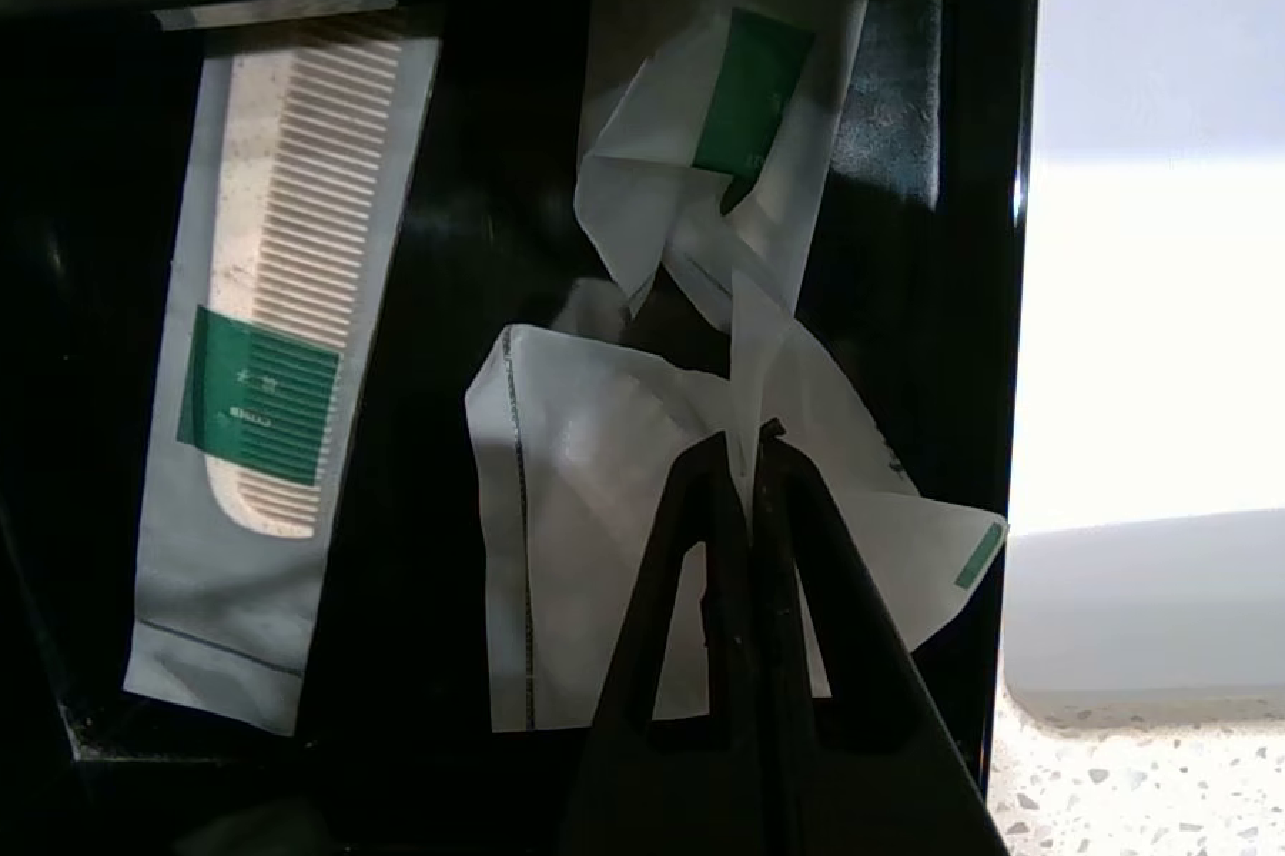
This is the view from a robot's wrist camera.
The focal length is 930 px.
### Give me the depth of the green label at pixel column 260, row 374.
Around 17.6 centimetres

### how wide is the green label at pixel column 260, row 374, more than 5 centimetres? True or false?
False

